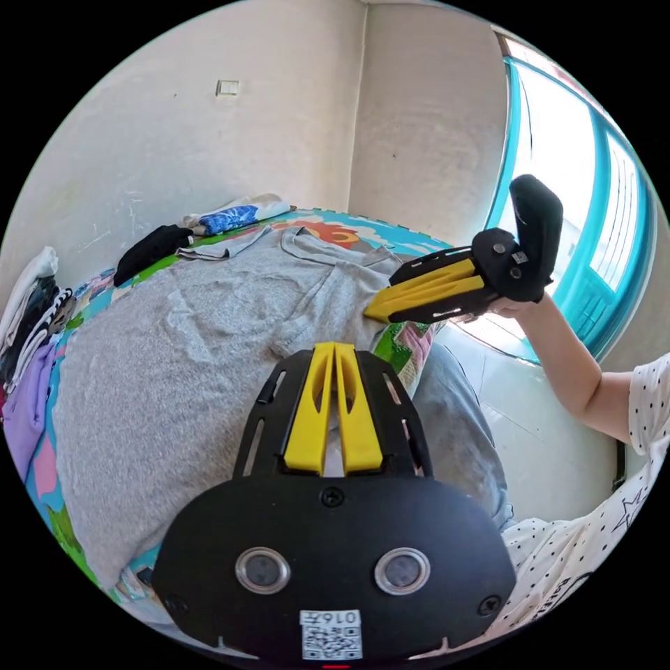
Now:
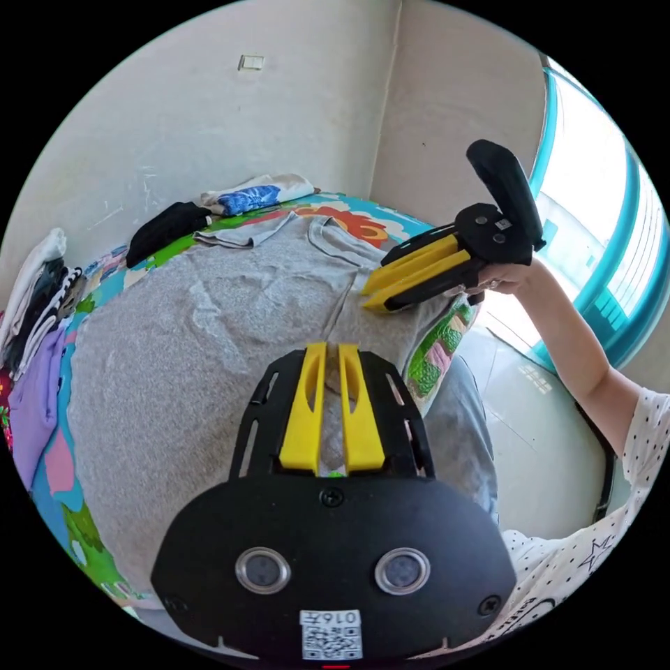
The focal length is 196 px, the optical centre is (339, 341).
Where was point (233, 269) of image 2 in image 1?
[208, 277]
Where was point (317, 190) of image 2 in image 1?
[294, 208]
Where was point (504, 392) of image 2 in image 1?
[502, 389]
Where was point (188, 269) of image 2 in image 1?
[169, 281]
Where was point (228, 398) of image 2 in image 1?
[189, 385]
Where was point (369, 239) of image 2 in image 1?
[339, 242]
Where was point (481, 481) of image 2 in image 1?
[484, 471]
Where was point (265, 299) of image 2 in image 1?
[234, 298]
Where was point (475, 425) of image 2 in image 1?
[468, 411]
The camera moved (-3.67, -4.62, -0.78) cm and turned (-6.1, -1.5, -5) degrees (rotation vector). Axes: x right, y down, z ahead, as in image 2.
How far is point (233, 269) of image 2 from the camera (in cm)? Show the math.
Same point in image 1: (208, 277)
Lens distortion: too large to triangulate
Estimated depth: about 31.6 cm
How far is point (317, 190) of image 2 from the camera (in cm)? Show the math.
Same point in image 1: (294, 208)
Lens distortion: too large to triangulate
Estimated depth: about 70.9 cm
